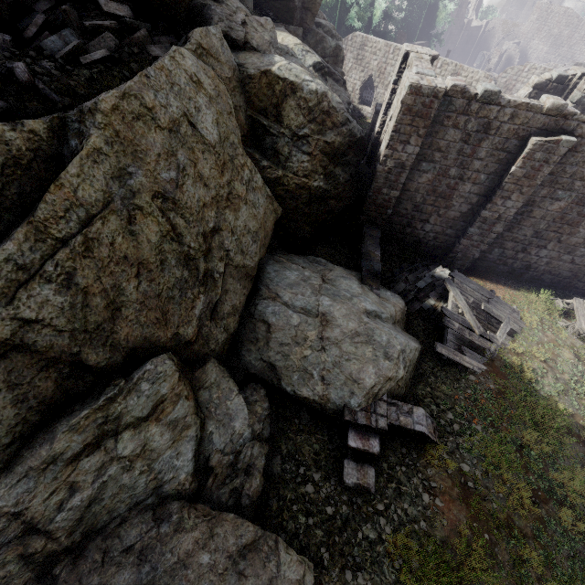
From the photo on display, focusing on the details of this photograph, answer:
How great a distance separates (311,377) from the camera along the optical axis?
9.03 m

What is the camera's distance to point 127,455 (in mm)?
5652

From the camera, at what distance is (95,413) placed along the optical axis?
17.7 ft

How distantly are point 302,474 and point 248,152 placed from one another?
34.8 ft

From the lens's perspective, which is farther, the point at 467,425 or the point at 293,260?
the point at 293,260

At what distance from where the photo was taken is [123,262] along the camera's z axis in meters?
6.17

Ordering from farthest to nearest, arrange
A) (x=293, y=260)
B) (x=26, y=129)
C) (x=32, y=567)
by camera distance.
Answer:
(x=293, y=260)
(x=26, y=129)
(x=32, y=567)

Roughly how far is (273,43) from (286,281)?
959cm

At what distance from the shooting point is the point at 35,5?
7961mm

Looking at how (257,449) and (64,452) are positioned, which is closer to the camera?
(64,452)

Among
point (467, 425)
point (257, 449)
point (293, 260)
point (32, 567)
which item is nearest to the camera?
point (32, 567)

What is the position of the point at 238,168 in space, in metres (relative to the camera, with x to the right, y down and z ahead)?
(-1.73, -3.94, 9.30)

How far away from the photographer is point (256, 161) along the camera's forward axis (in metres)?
10.8

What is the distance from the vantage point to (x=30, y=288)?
16.1 feet

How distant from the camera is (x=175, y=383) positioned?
6.66 metres

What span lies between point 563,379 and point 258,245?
13.0 m

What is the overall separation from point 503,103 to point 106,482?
15.7 meters

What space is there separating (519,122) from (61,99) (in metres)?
14.4

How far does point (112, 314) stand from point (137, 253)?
1422 millimetres

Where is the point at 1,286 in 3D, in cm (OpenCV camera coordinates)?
(-465, -9, 467)

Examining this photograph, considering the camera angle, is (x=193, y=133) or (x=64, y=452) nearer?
(x=64, y=452)

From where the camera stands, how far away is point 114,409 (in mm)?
5637

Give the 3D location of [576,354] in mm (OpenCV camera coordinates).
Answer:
(12243, 2661, 12617)
